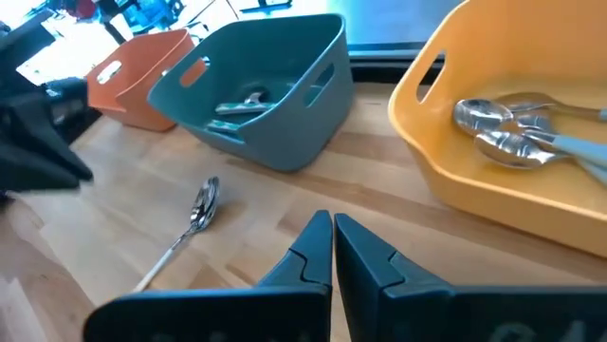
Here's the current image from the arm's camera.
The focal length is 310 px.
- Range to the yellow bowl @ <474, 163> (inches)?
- 8.6 inches.
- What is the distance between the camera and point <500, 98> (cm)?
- 23.4 centimeters.
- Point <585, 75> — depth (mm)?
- 207 millimeters.
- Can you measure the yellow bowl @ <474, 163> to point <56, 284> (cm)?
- 41.8 centimeters.
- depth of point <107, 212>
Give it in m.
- 0.370 meters.
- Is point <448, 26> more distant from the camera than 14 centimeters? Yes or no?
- Yes.
